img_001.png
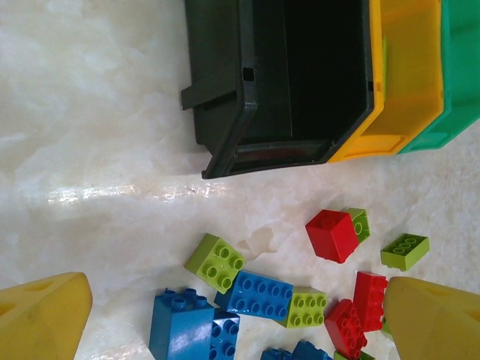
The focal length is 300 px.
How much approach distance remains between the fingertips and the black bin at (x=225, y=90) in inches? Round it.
Approximately 4 in.

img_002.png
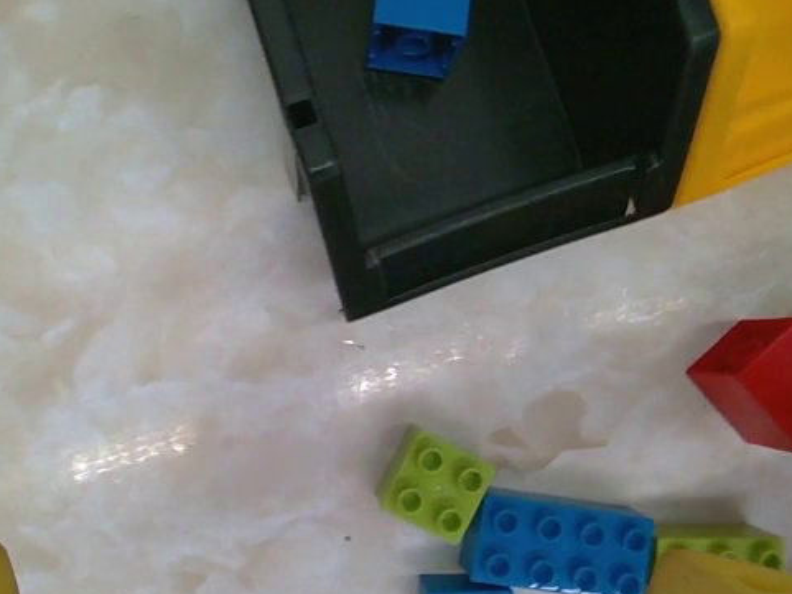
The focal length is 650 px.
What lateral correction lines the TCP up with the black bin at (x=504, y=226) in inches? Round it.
Should be 2 in to the right.

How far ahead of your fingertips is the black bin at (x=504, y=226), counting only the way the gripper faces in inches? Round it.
Roughly 5 in.

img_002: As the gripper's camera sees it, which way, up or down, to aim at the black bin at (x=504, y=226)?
Up.

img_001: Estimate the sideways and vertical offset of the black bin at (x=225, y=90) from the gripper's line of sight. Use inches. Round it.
Shift it 0 in to the left and 2 in up.

